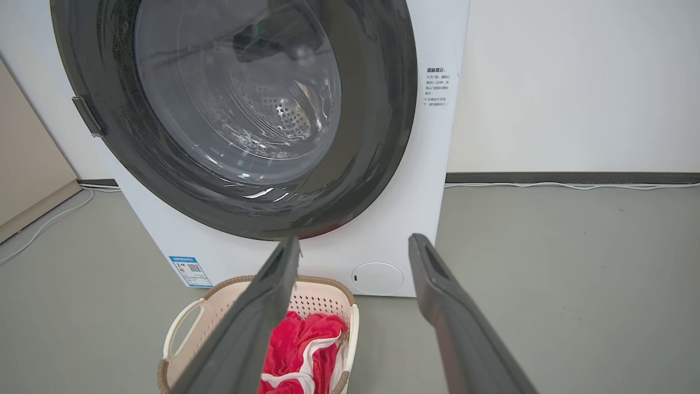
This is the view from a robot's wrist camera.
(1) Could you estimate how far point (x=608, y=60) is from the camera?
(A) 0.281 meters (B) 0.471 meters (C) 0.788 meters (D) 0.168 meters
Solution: C
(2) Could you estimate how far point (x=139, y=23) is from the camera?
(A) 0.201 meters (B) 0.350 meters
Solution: B
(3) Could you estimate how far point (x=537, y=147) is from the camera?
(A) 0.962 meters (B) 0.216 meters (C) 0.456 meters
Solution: A
